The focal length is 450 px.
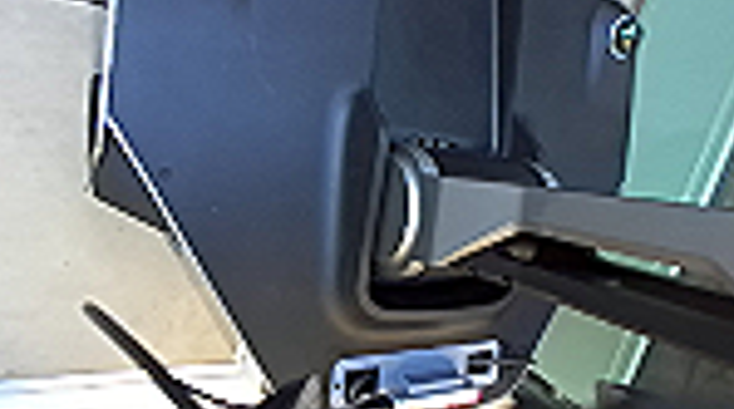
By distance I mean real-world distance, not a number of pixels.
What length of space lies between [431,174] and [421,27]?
23.1 centimetres

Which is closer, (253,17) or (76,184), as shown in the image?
(253,17)

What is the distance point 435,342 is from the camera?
50.5 centimetres

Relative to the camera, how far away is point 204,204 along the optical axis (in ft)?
1.237

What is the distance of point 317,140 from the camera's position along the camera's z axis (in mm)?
407

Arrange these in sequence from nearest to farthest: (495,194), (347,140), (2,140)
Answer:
1. (495,194)
2. (347,140)
3. (2,140)

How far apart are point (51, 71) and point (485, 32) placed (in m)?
0.546

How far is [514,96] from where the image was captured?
52.5 centimetres

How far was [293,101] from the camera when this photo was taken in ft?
1.318

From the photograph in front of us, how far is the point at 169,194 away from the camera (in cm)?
36.8

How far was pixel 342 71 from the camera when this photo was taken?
0.415 metres

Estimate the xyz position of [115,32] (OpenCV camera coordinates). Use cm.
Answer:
(-19.4, -13.4, 34.8)

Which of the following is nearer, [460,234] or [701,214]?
[701,214]

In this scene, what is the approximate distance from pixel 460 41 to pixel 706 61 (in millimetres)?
641

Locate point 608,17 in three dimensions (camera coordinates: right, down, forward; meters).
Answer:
(0.310, -0.241, 0.561)

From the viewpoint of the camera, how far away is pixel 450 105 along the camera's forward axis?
52.0cm

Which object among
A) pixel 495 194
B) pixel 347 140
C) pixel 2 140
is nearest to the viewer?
pixel 495 194

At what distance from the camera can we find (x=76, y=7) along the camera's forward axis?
0.574 m

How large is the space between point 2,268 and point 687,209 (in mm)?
752

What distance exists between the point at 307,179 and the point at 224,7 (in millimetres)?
163

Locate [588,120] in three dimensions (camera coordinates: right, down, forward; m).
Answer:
(0.288, -0.109, 0.571)

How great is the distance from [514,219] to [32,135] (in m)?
0.615

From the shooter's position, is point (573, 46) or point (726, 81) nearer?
point (573, 46)
